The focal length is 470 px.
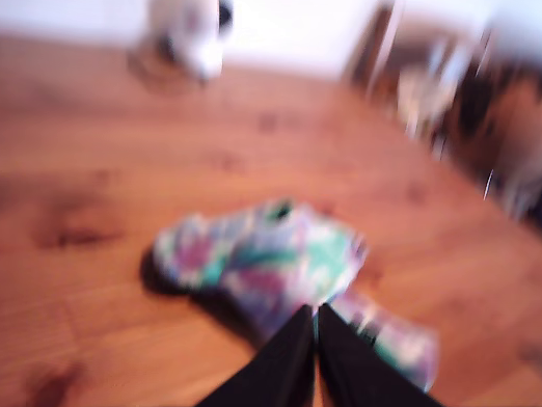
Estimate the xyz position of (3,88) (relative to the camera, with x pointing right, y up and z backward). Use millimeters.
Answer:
(-295, 127, -549)

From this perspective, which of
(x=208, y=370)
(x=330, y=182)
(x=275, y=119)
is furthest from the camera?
(x=275, y=119)

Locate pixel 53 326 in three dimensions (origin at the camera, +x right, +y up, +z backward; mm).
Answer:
(-146, -83, -326)

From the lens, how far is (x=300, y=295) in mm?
354

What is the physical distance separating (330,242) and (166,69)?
18.87 inches

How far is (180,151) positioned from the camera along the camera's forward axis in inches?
22.38

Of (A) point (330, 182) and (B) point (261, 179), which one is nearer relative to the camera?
(B) point (261, 179)

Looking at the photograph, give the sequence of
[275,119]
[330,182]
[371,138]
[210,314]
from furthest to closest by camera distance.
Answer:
1. [371,138]
2. [275,119]
3. [330,182]
4. [210,314]

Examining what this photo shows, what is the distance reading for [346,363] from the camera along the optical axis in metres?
0.093

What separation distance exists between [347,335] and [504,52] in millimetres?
1140

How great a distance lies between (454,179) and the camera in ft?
2.613

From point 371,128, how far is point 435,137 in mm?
207

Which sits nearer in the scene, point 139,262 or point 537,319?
point 139,262

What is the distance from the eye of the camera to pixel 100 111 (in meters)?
0.581

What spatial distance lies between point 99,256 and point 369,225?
0.317 m

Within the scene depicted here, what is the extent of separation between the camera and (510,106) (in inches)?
35.15

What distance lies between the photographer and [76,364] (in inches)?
12.13

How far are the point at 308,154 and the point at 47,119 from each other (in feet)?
1.087

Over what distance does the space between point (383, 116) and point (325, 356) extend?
2.912 ft

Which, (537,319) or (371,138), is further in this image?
(371,138)

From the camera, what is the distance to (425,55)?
40.93 inches

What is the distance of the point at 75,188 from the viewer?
450 millimetres

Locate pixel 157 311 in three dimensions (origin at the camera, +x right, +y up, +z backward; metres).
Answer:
(-0.086, -0.083, -0.363)
